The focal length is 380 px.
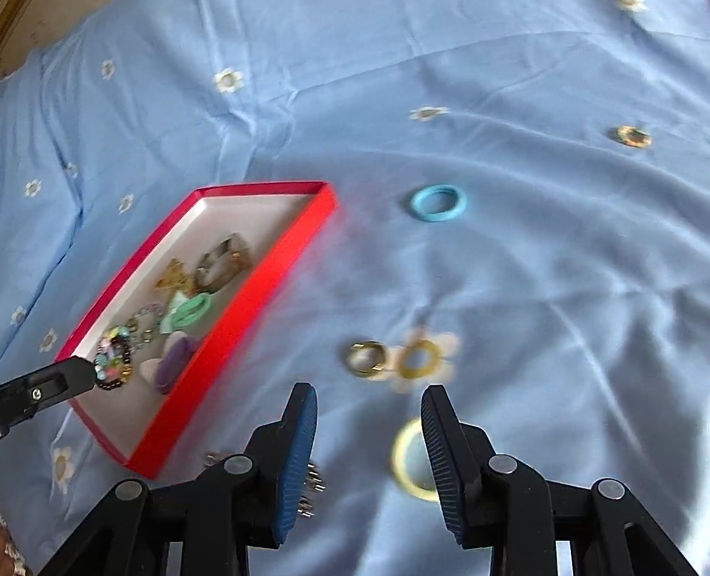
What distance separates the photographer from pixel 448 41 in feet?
1.314

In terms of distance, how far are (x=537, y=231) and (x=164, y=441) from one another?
0.280 m

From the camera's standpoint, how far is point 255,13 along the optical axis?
460mm

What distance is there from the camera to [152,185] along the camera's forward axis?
60.5 centimetres

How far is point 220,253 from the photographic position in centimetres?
34.9

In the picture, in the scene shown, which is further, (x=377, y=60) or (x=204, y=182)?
(x=204, y=182)

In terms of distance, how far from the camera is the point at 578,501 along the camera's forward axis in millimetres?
63

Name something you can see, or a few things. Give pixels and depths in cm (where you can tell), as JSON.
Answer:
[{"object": "yellow ring", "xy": [409, 457]}, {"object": "blue ring", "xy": [437, 203]}, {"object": "blue flowered bedsheet", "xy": [570, 257], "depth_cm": 20.1}, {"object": "gold ring", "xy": [366, 358]}]

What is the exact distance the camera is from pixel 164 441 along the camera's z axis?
20.8 centimetres

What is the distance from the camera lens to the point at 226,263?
0.339 meters

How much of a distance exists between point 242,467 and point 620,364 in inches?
6.69

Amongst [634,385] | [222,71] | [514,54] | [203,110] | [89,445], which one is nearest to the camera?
[634,385]

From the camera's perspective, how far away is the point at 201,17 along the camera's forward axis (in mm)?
465

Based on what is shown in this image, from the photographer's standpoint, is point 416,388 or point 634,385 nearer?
point 634,385

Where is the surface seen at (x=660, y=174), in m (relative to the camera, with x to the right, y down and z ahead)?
(0.218, -0.084, 0.194)

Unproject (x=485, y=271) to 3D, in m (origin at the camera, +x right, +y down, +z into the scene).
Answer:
(0.080, -0.010, 0.222)

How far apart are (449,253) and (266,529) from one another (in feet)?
0.691
